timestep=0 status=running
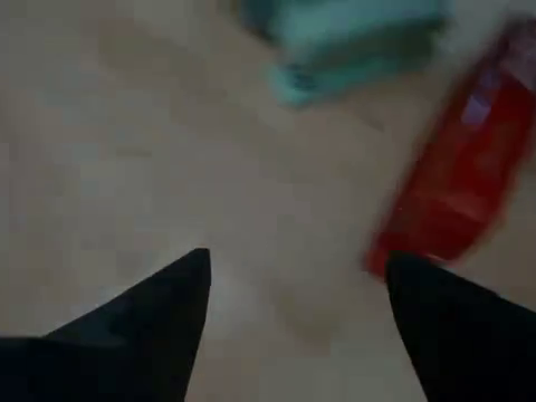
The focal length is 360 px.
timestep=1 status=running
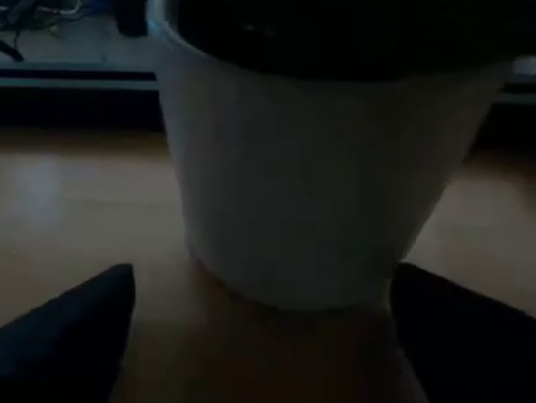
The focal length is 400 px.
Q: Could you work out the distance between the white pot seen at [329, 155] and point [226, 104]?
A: 0.8in
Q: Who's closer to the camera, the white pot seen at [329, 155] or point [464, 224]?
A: the white pot seen at [329, 155]
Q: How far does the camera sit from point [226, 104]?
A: 2.8in
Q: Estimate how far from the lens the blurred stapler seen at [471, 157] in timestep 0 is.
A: 6.1in
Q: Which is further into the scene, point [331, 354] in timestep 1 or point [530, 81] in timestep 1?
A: point [530, 81] in timestep 1
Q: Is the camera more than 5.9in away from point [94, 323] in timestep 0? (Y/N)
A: N
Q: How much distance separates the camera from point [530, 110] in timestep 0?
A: 6.7in
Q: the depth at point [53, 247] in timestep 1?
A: 4.7in
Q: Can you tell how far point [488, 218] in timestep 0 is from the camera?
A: 6.1in
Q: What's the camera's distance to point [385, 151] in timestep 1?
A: 2.9in
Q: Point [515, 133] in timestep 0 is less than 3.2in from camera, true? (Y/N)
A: N
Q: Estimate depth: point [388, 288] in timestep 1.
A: 4.5in
